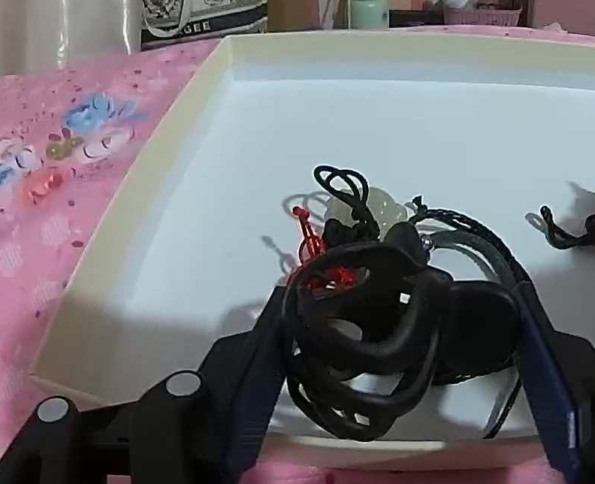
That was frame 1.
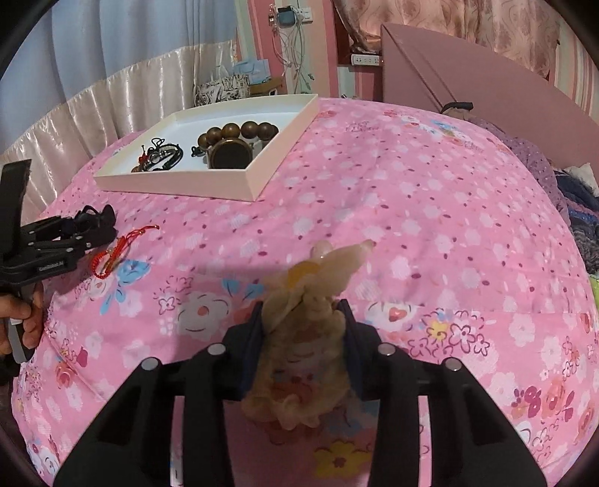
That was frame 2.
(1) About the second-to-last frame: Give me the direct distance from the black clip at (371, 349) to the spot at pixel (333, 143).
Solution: I'd say 16.3 cm.
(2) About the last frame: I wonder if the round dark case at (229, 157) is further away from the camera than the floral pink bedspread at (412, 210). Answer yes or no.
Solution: yes
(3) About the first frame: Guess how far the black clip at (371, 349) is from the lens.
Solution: 9.6 cm, roughly.
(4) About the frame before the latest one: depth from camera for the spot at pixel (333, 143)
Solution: 24.0 cm from the camera.
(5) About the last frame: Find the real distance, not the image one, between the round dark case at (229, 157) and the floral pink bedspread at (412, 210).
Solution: It's about 17.4 cm.
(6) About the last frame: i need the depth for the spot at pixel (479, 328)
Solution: 9.8 cm or so.
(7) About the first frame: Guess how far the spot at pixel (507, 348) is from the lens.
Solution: Looks like 10.2 cm.
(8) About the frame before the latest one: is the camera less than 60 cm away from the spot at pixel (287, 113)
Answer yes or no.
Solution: yes
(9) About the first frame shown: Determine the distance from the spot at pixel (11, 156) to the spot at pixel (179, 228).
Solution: Best guess: 15.0 cm.
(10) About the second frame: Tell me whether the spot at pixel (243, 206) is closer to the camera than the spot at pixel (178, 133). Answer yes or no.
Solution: yes
